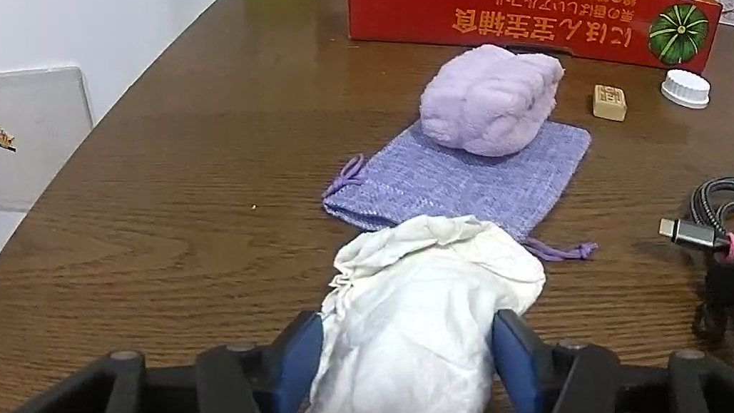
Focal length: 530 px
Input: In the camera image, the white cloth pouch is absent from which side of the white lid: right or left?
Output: Right
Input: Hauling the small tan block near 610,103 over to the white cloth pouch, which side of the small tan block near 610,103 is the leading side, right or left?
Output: Left
